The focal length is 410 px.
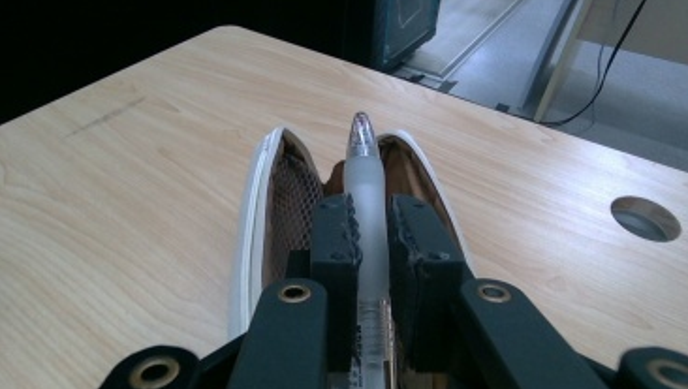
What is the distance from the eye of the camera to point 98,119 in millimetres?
410

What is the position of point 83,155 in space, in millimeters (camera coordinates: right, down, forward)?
(-239, -36, 369)

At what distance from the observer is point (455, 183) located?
1.160ft

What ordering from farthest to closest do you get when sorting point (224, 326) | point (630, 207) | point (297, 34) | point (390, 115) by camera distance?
1. point (297, 34)
2. point (390, 115)
3. point (630, 207)
4. point (224, 326)

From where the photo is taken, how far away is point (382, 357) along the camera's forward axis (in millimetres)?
88

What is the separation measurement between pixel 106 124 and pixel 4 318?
0.213 m

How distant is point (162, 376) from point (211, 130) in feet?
1.213

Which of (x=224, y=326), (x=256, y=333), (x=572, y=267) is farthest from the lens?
(x=572, y=267)

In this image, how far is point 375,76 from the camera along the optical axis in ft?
1.589

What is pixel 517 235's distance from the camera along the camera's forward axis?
312 millimetres

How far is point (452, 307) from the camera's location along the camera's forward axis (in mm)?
76

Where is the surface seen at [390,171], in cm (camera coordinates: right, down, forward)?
(2.7, -1.3, 24.4)

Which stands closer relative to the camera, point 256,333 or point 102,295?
point 256,333

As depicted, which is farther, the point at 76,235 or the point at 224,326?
the point at 76,235

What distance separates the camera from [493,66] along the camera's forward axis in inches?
75.28

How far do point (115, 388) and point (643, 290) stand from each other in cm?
32.9

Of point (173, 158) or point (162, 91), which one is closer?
point (173, 158)

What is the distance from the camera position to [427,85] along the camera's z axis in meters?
1.753

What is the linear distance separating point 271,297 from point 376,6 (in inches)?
59.17

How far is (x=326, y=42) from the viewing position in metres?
1.419

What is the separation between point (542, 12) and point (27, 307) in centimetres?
274.6

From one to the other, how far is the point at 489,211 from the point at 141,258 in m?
0.267

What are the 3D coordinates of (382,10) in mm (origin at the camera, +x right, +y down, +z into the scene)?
(135, -649, 1457)
